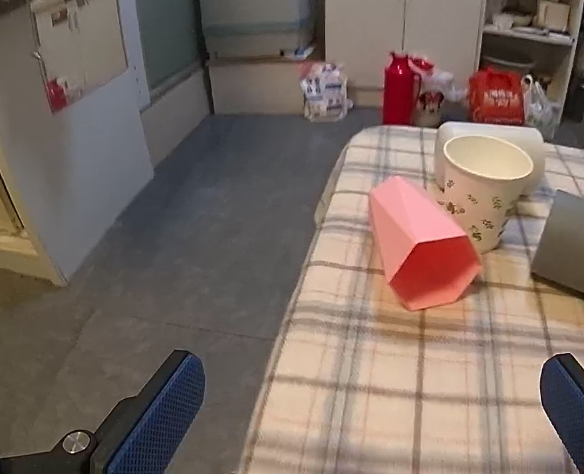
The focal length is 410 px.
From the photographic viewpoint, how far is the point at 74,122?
1.06 metres

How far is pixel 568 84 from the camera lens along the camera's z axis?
5.362 feet

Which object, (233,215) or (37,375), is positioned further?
(233,215)

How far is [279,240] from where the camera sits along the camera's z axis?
116.5 centimetres

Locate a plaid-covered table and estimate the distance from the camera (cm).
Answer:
(386, 449), 20.1 cm

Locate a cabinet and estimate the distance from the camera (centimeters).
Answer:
(406, 4), 151.6 centimeters

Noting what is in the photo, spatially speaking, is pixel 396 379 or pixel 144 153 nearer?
pixel 396 379

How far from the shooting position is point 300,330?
10.79 inches

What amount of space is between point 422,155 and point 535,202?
0.463 ft

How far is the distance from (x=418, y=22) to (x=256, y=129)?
861 millimetres

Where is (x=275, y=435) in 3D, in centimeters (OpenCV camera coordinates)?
(-1.3, 11.3, 21.6)

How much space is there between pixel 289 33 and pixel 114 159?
0.93 meters

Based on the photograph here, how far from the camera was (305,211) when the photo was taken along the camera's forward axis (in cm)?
126.5

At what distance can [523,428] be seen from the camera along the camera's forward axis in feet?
0.64

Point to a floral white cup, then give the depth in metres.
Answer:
[482,190], 0.273 metres

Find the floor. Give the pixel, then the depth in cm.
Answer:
(120,250), 119.6 cm

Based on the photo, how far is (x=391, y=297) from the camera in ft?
0.95

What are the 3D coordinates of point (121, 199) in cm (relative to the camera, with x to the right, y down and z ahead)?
(-60.1, -12.7, 134.3)

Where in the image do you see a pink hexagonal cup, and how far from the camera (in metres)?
(422, 243), 0.243 metres

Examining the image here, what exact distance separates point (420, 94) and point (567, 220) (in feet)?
4.69

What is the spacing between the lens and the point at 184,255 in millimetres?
1149

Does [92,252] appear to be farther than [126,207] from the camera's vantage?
No
